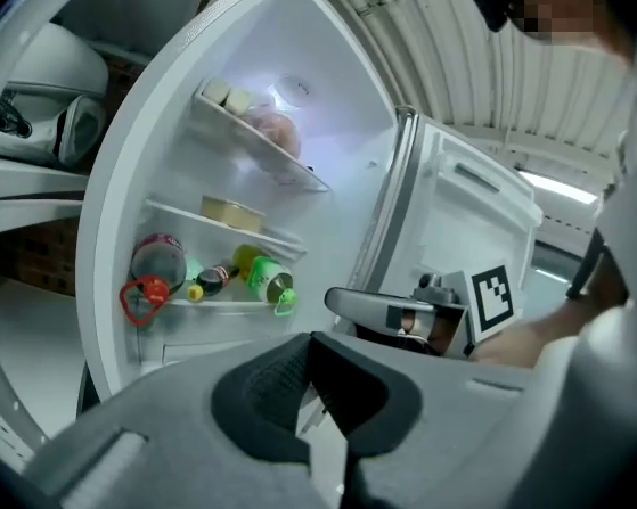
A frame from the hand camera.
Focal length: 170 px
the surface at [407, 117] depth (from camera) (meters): 0.377
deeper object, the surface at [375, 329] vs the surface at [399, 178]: surface at [399, 178]
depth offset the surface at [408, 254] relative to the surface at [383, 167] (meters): -0.055
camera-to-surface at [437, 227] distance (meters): 0.356
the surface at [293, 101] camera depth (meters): 0.401
